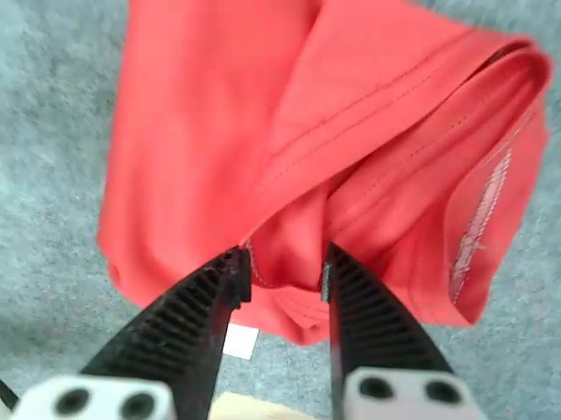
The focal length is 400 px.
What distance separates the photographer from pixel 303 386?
24.9 centimetres

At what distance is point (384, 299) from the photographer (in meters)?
0.10

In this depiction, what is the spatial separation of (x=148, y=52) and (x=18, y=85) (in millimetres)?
71

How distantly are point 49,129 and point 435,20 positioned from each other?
16.7 centimetres

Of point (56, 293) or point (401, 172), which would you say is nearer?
point (401, 172)

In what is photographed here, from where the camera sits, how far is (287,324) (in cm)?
16.7

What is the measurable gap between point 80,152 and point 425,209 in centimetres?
15.4

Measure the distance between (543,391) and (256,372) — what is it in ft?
0.58

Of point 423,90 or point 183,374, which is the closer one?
point 183,374

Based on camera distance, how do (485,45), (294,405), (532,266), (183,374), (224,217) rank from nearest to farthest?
1. (183,374)
2. (485,45)
3. (224,217)
4. (532,266)
5. (294,405)

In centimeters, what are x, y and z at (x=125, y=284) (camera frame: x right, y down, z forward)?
(-6.5, 3.5, 17.4)

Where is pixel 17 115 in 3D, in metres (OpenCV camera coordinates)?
(-0.116, -0.040, 0.180)

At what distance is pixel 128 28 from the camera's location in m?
0.15

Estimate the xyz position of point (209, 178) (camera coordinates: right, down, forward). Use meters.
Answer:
(-0.026, -0.011, 0.162)

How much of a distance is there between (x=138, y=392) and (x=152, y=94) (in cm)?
11.1

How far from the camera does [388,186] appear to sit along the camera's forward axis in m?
0.15

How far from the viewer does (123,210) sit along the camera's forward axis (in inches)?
6.54

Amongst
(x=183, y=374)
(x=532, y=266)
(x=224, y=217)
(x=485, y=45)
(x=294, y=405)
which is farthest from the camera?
(x=294, y=405)

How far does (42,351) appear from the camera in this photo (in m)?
0.24

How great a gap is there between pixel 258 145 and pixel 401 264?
0.238ft

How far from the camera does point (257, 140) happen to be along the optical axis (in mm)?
161

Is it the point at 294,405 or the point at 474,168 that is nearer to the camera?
the point at 474,168

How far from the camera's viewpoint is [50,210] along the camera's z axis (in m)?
0.20
